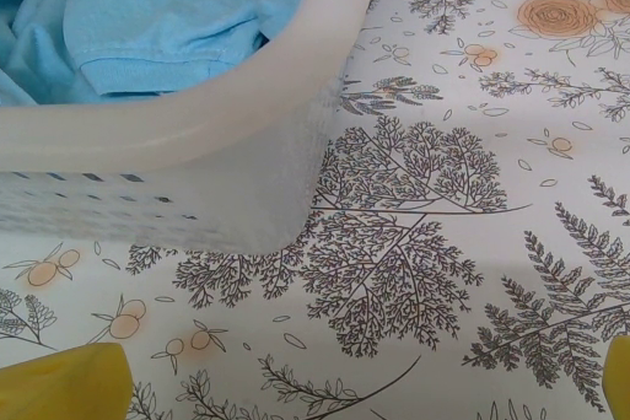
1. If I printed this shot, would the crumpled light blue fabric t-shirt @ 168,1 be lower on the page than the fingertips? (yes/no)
no
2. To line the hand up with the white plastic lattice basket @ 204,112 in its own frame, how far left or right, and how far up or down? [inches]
left 1.1 in and up 1.9 in
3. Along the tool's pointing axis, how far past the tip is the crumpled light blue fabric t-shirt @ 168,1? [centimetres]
about 15.9 cm
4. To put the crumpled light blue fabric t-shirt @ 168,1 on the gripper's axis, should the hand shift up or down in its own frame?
up
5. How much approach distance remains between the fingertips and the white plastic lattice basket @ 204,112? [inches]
about 0.3 in
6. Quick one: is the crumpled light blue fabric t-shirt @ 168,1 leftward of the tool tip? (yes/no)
yes
